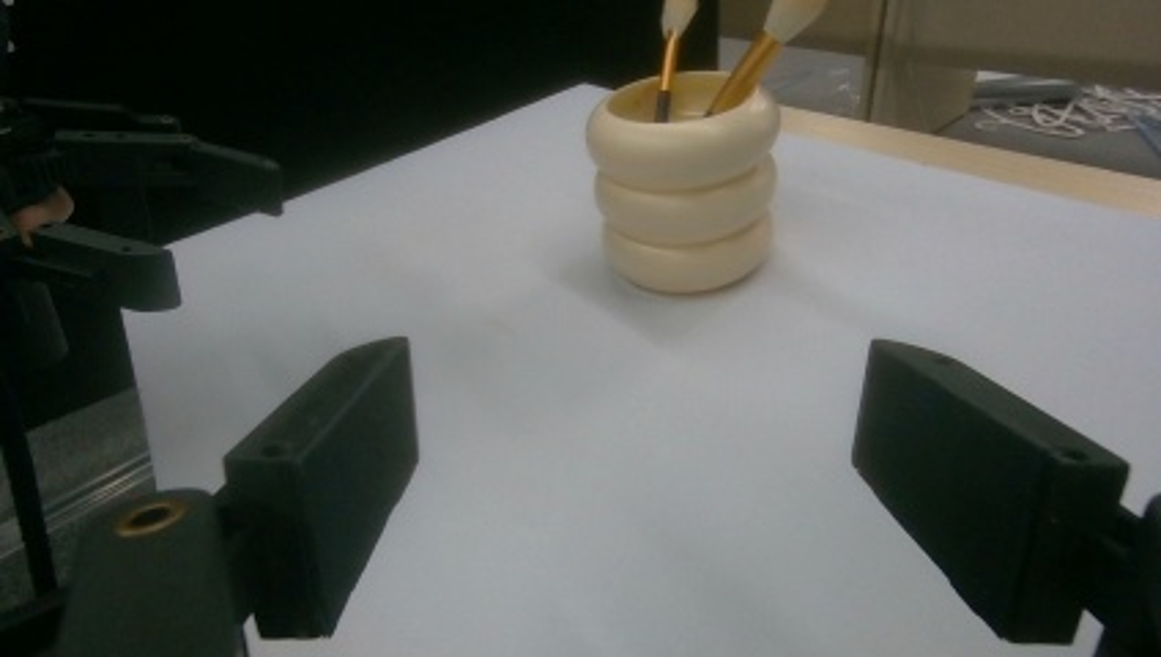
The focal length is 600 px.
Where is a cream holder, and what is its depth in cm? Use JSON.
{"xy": [688, 171], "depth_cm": 29.1}
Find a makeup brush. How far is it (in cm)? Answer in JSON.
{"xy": [784, 28], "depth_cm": 28.4}
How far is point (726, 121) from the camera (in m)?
0.285
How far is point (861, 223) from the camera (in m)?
0.375
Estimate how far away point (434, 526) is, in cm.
24.8
